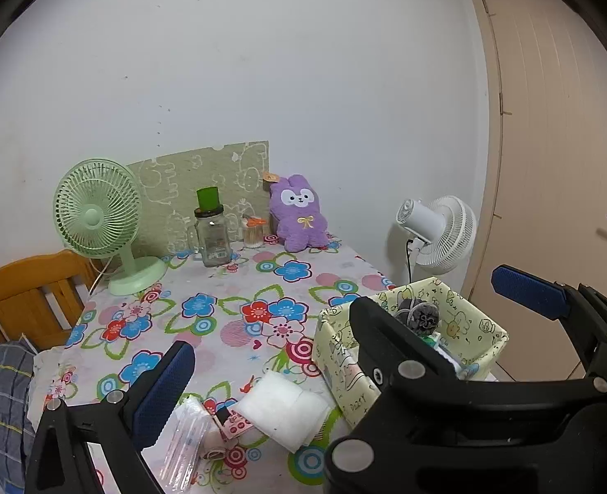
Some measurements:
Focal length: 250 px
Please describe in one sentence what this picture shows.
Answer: The picture shows a table with a floral covering that holds a green fan, a jar with a green lid, a purple plush toy, a patterned open container and a folded white item, with black gripper parts in the foreground.
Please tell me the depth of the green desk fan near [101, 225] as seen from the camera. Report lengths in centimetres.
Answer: 38.7
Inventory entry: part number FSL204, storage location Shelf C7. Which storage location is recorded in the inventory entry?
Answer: The recorded storage location is Shelf C7.
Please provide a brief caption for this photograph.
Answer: Household items on a table
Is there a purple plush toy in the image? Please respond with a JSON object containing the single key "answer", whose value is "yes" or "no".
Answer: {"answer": "yes"}
